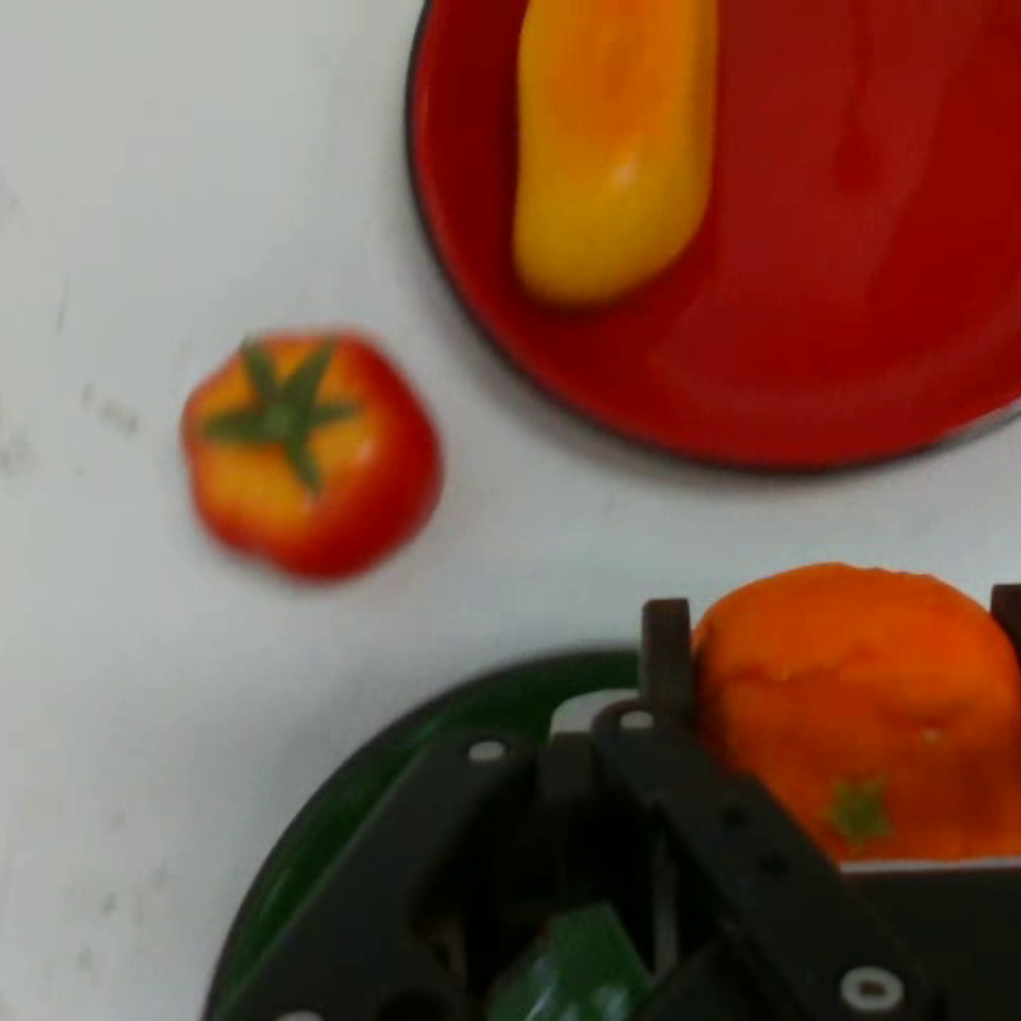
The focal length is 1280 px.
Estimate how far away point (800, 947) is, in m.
0.096
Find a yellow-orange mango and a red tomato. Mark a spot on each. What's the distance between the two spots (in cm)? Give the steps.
Yellow-orange mango: pixel (609, 130), depth ~ 37.5 cm
Red tomato: pixel (309, 452), depth ~ 35.8 cm
Gap in the image plane ~ 12.6 cm
Depth gap = 37.5 - 35.8 = 1.7 cm
Total distance = sqrt(gap in the image plane**2 + depth gap**2) = sqrt(12.6**2 + 1.7**2) = 12.7 cm
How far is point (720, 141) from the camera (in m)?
0.419
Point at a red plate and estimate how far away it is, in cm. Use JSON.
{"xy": [913, 277], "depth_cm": 39.7}
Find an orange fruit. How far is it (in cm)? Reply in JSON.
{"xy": [873, 703], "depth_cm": 16.0}
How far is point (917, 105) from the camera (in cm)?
41.1
